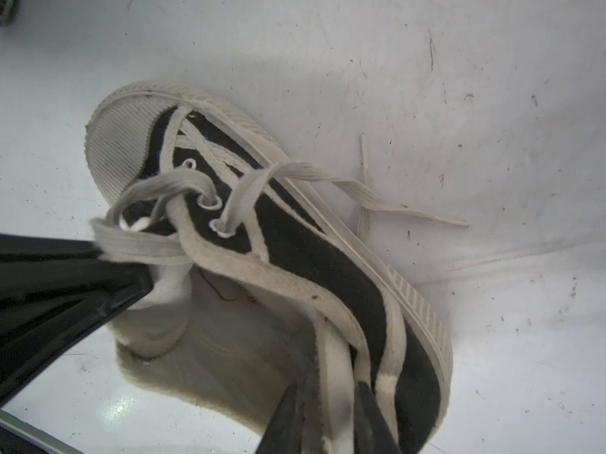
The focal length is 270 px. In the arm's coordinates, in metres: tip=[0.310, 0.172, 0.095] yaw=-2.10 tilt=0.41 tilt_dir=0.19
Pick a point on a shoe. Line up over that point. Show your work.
Shoe: at (194, 195)
Spot straight below the gripper: (327, 399)
Offset right in the picture ≈ -0.055 m
Offset up in the picture ≈ 0.065 m
Picture right, in the arm's axes = (cos(yaw), sin(yaw)) = (cos(-2.10), sin(-2.10)) = (-0.505, -0.863)
Picture up, in the arm's axes = (-sin(yaw), cos(yaw)) = (0.863, -0.505)
Move = offset right × picture right + offset up × picture up = -0.055 × (-0.505, -0.863) + 0.065 × (0.863, -0.505) = (0.084, 0.015) m
Target = tip + move = (0.310, 0.172) + (0.084, 0.015) = (0.394, 0.187) m
Length of the move = √(0.084² + 0.015²) = 0.085 m
Lined up already (within 0.02 m)? 0.085 ≥ 0.02, so no
